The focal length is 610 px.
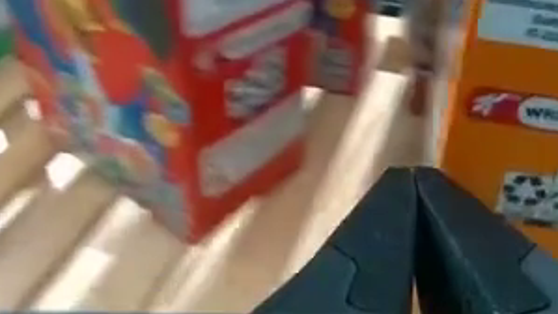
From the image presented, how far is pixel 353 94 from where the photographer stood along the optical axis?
0.695 feet

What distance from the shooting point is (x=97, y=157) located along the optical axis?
0.17 m

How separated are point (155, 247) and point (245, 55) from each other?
0.192 feet

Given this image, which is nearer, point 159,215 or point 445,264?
point 445,264

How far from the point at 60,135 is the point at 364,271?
13.9 centimetres

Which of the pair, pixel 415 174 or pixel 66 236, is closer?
pixel 415 174

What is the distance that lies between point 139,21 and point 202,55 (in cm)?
1.5

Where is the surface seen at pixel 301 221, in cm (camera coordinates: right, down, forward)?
(0.7, 1.7, 16.9)

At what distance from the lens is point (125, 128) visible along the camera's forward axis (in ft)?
0.50

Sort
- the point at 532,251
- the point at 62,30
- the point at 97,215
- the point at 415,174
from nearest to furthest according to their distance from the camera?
the point at 532,251
the point at 415,174
the point at 62,30
the point at 97,215

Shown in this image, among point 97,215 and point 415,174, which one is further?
point 97,215

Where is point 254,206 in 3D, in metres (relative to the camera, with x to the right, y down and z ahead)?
(-0.006, 0.013, 0.173)

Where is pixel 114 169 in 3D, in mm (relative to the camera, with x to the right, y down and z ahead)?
(-43, 3, 170)

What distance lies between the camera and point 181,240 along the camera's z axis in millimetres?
165

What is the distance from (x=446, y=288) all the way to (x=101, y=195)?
0.12m

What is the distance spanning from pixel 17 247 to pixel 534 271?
0.14 meters

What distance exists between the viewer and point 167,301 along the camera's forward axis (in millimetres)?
152

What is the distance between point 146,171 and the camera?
15.8 cm

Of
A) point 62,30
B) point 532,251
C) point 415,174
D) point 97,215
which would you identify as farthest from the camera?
point 97,215

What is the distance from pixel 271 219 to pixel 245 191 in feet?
0.04

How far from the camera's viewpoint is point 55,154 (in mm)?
193

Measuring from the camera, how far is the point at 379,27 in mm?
249

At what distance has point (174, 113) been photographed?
13.5 cm
